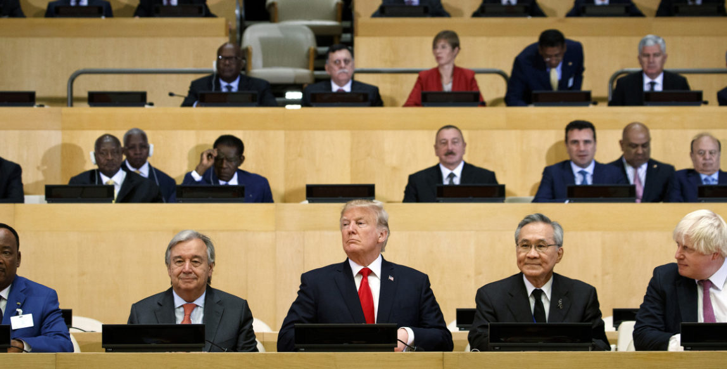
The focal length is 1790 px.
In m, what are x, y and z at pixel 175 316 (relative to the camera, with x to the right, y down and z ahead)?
(-0.68, 0.47, 6.45)

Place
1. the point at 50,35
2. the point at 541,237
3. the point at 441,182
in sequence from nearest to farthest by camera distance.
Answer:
the point at 541,237 → the point at 441,182 → the point at 50,35

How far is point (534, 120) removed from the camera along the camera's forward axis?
11.9 metres

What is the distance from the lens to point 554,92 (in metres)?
12.0

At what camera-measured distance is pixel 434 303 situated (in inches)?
257

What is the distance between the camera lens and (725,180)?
33.7ft

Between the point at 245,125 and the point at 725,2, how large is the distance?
5.60 meters

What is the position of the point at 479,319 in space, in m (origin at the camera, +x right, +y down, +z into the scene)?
(0.41, 0.47, 6.29)

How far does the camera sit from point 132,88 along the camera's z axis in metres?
14.7

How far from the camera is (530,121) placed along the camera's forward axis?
11.9 meters

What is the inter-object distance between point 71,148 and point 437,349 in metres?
6.16

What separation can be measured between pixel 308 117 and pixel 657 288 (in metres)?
5.82

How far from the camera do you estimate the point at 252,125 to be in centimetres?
1188

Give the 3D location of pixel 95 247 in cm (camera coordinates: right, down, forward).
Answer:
(-130, 31, 867)

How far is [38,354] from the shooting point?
4922mm

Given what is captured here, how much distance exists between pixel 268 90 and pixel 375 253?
6597 millimetres

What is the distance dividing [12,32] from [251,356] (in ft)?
33.1

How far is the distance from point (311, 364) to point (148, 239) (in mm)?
3864

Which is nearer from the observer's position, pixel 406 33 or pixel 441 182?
pixel 441 182

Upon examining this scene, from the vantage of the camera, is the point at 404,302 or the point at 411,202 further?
the point at 411,202

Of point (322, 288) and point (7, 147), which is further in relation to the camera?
point (7, 147)

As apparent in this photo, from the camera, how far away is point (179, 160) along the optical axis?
11.8 meters

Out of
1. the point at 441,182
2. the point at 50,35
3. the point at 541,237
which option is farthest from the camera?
the point at 50,35
